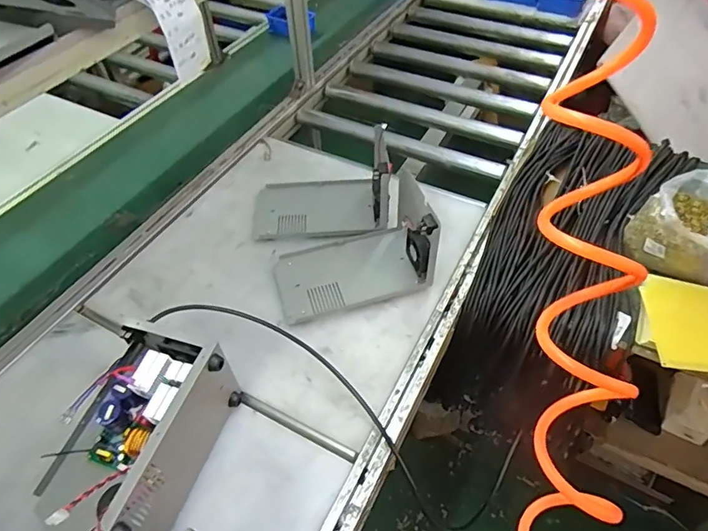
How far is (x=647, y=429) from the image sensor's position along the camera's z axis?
1131mm

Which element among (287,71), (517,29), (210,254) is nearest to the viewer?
(210,254)

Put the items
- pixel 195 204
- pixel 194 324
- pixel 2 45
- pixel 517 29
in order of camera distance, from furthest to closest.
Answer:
1. pixel 517 29
2. pixel 195 204
3. pixel 194 324
4. pixel 2 45

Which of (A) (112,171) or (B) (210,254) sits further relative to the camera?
(A) (112,171)

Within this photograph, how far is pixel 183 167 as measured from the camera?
1.122 m

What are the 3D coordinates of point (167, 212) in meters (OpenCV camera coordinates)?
(-0.404, -0.116, 1.053)

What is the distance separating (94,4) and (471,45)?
1.304m

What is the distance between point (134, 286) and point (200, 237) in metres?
0.157

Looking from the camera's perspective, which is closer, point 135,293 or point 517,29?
point 135,293

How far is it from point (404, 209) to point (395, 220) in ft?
0.213

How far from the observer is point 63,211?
1.055 meters

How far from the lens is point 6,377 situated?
81.8 centimetres

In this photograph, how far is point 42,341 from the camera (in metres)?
0.858

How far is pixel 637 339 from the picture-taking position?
831 millimetres

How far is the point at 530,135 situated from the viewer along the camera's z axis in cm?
120.7

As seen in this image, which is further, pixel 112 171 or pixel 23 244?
pixel 112 171

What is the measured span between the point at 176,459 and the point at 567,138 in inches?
41.19

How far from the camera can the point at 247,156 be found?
1181 mm

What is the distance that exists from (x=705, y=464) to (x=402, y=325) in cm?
82.9

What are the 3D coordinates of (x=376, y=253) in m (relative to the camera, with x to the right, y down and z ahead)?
(0.046, -0.024, 0.955)

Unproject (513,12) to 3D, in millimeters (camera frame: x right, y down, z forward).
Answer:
(556, -883, 1643)

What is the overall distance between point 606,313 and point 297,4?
1.005m

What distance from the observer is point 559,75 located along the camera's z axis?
4.665 feet
